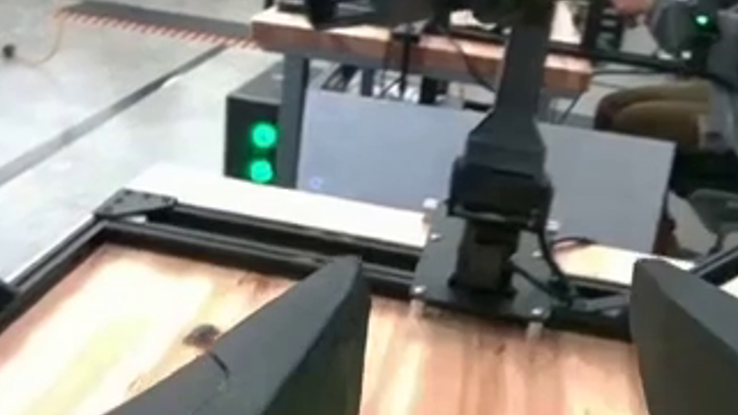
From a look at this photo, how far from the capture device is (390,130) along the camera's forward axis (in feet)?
5.377

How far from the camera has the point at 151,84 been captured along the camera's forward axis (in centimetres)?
376.8

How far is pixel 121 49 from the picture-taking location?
4.227 meters

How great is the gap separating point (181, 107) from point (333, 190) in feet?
6.491

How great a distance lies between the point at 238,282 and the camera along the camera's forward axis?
0.708 meters

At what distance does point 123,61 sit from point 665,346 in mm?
4220

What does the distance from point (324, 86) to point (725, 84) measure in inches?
39.18

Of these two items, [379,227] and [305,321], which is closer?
[305,321]

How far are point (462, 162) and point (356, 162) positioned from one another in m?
1.057

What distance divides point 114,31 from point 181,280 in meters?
4.226

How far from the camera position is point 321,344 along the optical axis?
0.256ft

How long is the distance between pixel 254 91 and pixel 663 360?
222.1 cm

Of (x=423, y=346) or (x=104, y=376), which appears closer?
(x=104, y=376)

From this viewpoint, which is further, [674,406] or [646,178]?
[646,178]

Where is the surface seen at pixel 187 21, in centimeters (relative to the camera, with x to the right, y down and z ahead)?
(-114.7, -119.1, 484.2)

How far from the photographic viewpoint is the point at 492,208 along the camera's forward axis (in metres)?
0.646

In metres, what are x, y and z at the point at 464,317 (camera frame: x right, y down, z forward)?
(0.089, 0.100, 0.687)

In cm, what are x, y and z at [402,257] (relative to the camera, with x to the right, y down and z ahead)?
(3.4, 4.8, 74.4)

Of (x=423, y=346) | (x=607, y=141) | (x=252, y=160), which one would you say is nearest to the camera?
(x=423, y=346)

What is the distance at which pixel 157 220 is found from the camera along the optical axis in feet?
2.542

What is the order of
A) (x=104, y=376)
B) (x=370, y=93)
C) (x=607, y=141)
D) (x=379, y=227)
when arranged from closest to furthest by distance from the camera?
(x=104, y=376)
(x=379, y=227)
(x=607, y=141)
(x=370, y=93)

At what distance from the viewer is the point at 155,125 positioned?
3.276 metres

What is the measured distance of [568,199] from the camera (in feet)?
5.227
